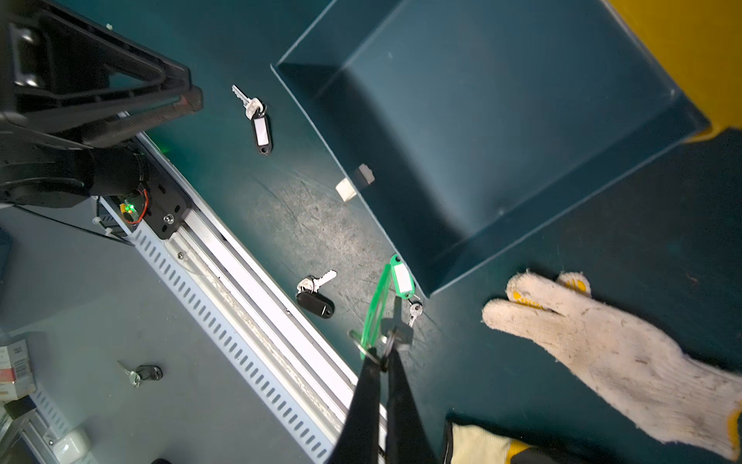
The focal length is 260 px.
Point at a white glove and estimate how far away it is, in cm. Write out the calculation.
Pixel: (678, 397)
Endpoints: (601, 397), (648, 323)
Size in the image = √((648 - 601)² + (397 - 323)²) = 88 px
Physical size ≈ 7.9 cm
Distance = focal length · physical size / size in the image = 260 · 7.9 / 88 = 23.3 cm
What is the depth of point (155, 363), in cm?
39.3
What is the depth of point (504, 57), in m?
0.244
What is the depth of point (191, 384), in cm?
38.1
